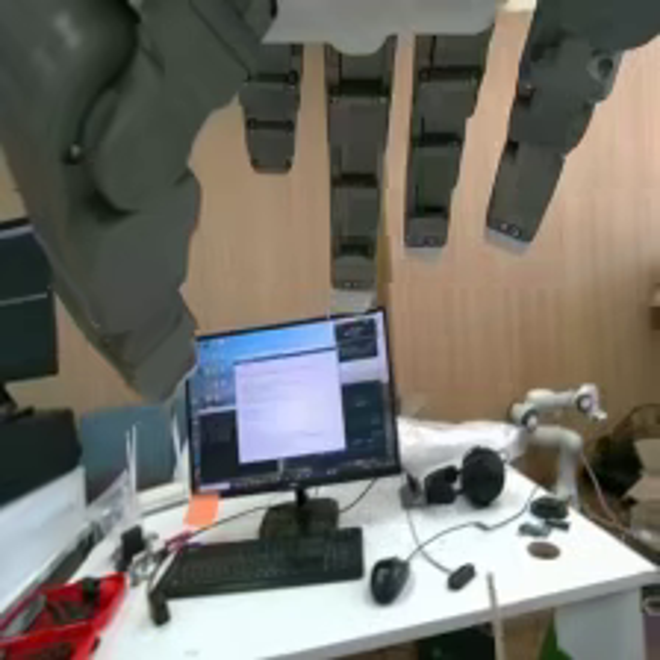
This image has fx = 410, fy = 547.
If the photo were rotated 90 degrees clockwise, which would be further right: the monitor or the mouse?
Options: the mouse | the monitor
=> the monitor
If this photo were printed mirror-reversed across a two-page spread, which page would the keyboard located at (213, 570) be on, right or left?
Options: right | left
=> right
